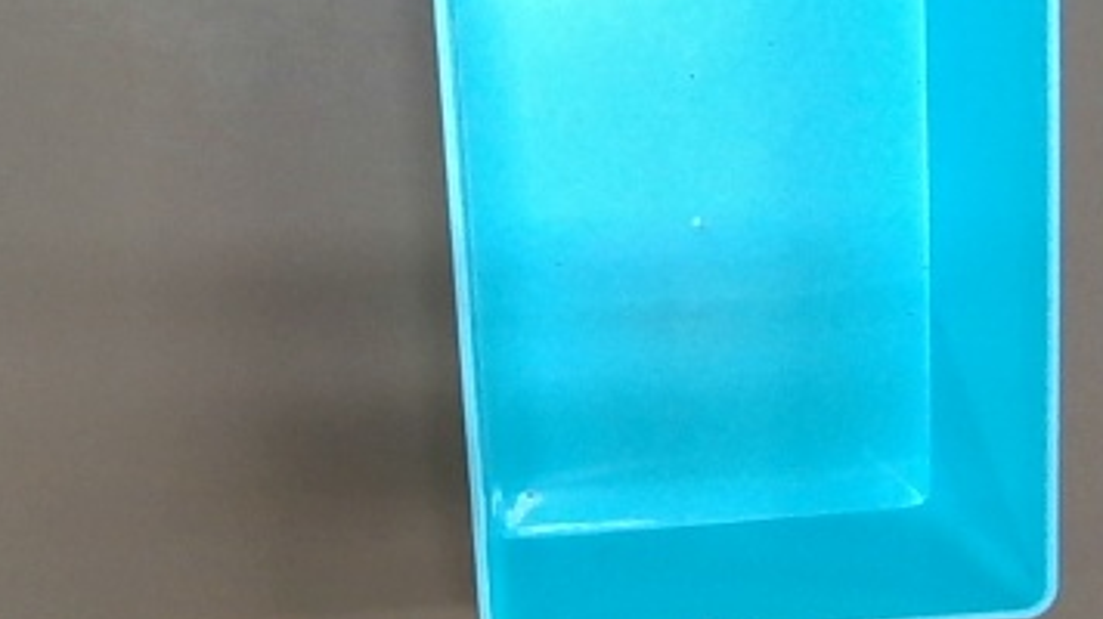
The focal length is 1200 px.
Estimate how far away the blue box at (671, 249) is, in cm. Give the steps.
True size ≈ 25.7 cm
Opposite edges: (457, 265), (1056, 221)
Apparent size = √((1056 − 457)² + (265 − 221)²) = 601 px
Distance from the camera = focal length × true size ÷ apparent size = 1200 × 25.7 ÷ 601 = 51.3 cm
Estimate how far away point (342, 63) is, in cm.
56.2
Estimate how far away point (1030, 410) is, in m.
0.495
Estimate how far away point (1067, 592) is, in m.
0.600
